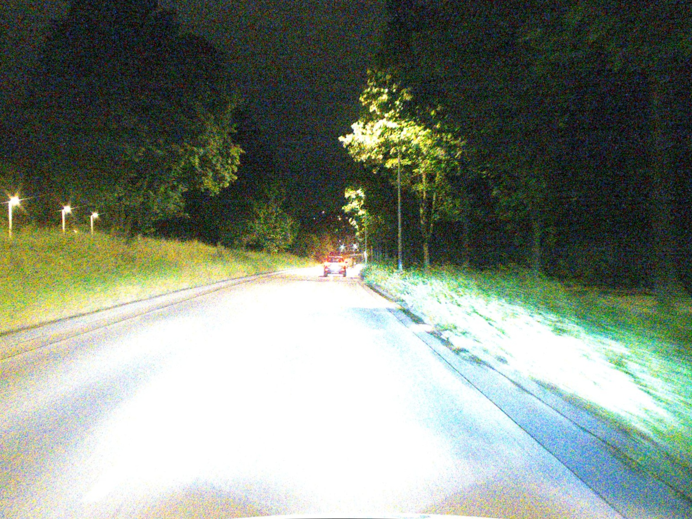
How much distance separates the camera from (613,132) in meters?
20.9

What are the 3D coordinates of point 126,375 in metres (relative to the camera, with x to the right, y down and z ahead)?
(-2.72, 1.38, 8.67)

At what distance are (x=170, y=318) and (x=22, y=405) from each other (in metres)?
9.26

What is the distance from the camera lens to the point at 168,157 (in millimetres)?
25495

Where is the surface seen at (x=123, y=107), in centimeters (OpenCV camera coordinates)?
(-807, -523, 2520)

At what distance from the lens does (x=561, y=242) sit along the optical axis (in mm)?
37159

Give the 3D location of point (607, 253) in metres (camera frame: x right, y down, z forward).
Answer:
(10.53, -0.22, 28.27)

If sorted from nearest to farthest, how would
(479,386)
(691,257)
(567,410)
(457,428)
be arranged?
1. (457,428)
2. (567,410)
3. (479,386)
4. (691,257)

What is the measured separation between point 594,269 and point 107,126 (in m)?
19.3

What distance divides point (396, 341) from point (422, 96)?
11.5 metres

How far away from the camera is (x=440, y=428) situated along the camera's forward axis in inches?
246

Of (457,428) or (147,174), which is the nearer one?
(457,428)

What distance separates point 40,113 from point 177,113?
17.2 feet

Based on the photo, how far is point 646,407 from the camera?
505 centimetres

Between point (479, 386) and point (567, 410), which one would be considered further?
point (479, 386)

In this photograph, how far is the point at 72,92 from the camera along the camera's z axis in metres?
26.0

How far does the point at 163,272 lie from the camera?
23.0 meters

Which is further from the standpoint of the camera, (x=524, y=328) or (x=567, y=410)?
(x=524, y=328)

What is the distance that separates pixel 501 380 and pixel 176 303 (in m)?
14.2

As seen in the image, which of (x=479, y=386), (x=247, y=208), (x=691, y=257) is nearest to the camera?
(x=479, y=386)

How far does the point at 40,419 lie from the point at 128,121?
20.2m

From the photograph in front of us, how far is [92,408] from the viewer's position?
6.88m

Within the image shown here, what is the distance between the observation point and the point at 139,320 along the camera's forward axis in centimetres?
1582
